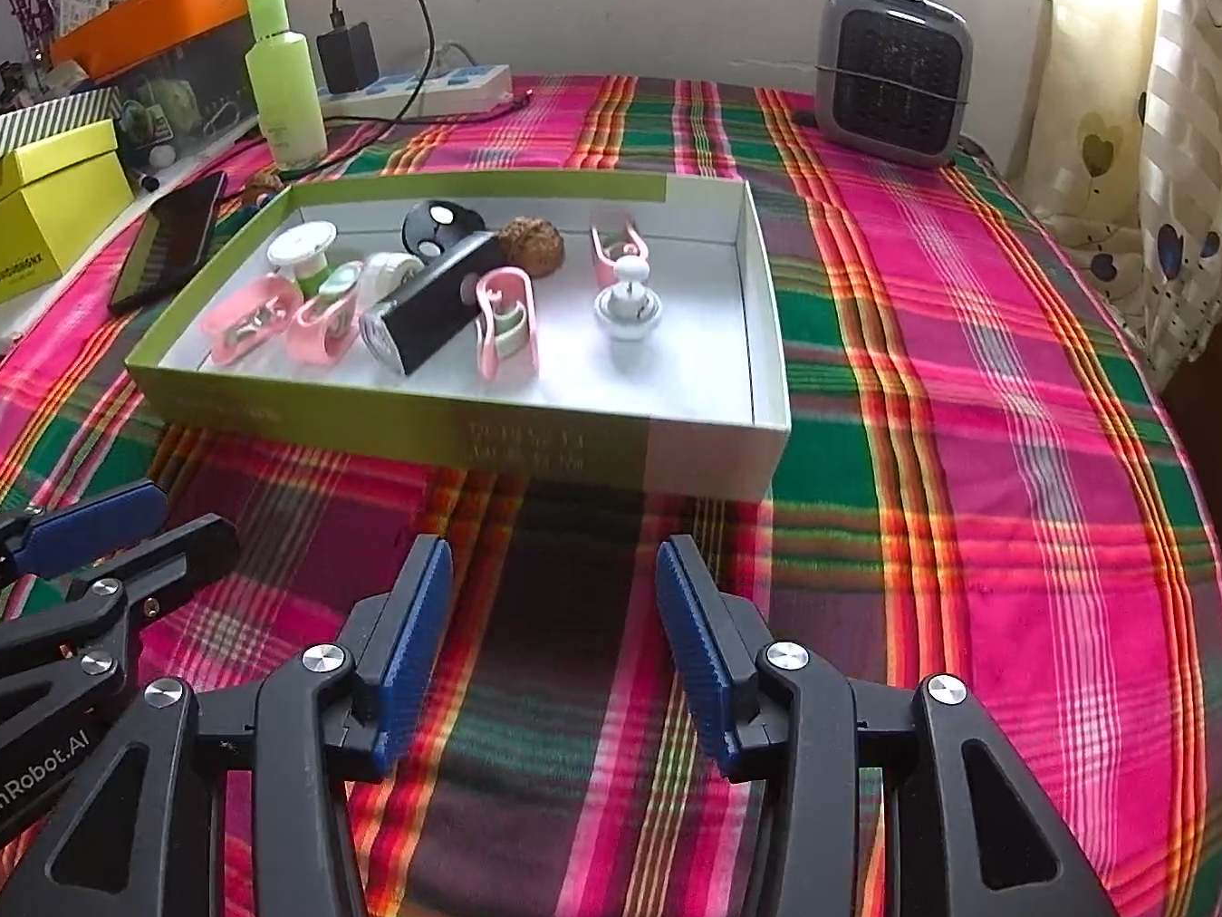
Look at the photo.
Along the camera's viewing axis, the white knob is 19.8cm out.
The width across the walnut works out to 2.6cm.
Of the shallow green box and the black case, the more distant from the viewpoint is the black case.
